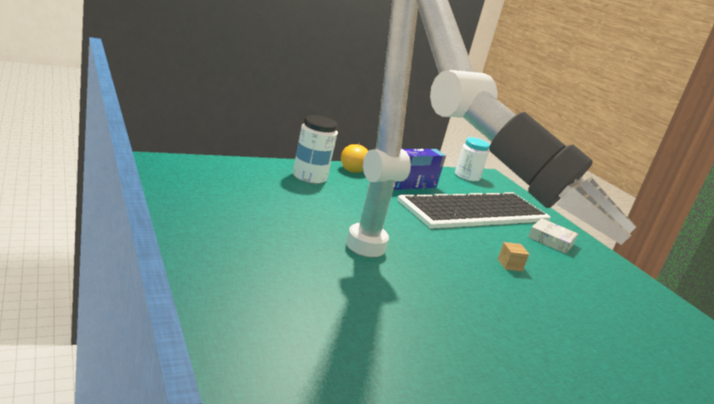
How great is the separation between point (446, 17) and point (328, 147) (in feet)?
1.751

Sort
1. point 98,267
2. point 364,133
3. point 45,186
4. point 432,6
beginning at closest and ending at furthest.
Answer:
point 432,6, point 98,267, point 364,133, point 45,186

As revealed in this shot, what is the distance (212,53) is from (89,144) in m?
0.526

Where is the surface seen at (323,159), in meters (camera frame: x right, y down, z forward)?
(-0.073, -0.093, 1.300)

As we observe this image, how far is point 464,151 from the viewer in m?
1.552

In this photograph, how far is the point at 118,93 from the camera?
1.482 metres

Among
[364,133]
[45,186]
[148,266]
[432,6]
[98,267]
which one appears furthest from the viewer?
[45,186]

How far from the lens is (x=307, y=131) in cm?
127.8

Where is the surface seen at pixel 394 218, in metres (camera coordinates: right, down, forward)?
(0.078, 0.035, 1.254)

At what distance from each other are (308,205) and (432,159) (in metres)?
0.359

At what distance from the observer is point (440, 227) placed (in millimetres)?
1259

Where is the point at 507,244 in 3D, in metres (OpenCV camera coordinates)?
(0.291, 0.083, 1.166)

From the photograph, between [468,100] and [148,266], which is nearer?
[148,266]

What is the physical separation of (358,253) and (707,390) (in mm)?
591

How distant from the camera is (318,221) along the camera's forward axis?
45.86 inches

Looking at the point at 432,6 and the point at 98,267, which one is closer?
the point at 432,6

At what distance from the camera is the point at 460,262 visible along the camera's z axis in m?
1.141

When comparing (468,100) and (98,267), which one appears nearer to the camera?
(468,100)

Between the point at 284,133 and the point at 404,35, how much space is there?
0.802 metres

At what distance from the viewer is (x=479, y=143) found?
1.542 meters

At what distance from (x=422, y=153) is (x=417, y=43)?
1.611 feet

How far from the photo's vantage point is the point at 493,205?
1.400 meters

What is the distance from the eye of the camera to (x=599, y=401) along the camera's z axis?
84.6 centimetres
